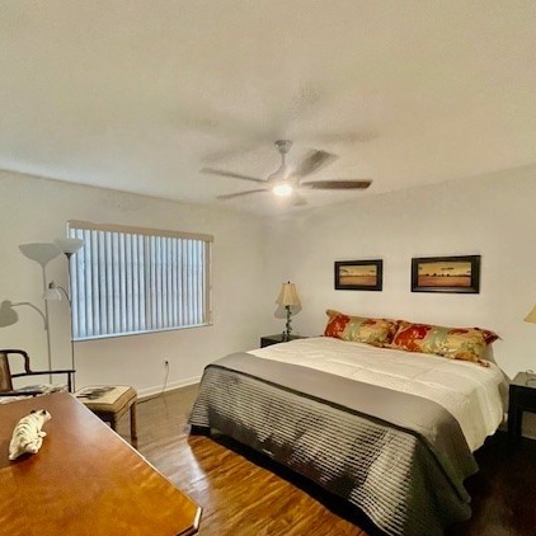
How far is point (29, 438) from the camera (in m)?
1.259
